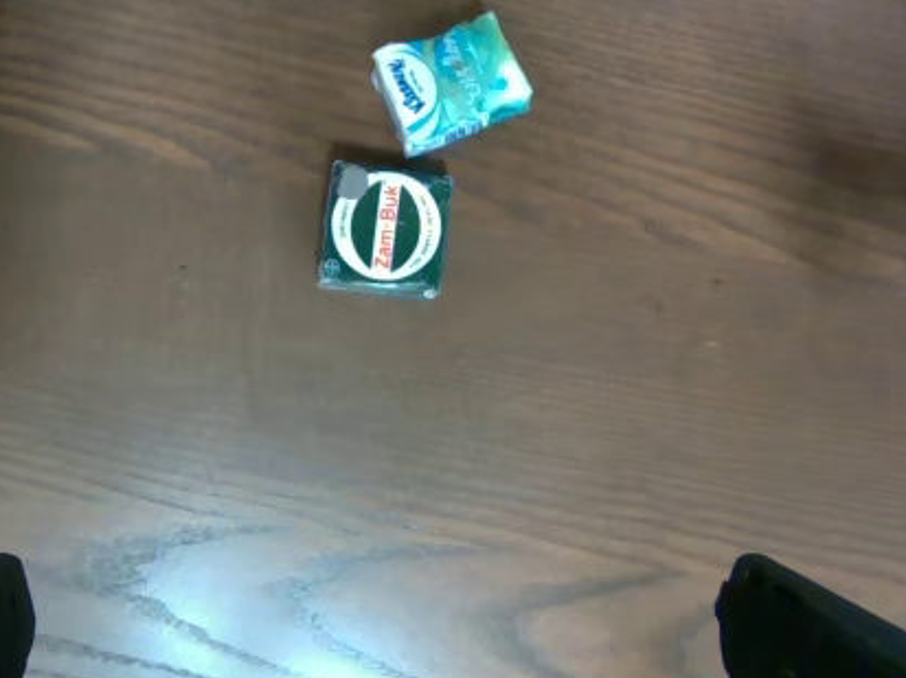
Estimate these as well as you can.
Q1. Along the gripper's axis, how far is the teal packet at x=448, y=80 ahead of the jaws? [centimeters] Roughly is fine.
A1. 31 cm.

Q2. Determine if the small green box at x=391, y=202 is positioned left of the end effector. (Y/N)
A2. N.

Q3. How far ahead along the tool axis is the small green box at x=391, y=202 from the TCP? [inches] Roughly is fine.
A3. 11 in.

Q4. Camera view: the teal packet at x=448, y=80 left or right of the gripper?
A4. Right.

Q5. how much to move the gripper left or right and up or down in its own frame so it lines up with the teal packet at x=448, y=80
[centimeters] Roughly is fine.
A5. Right by 4 cm; up by 4 cm.

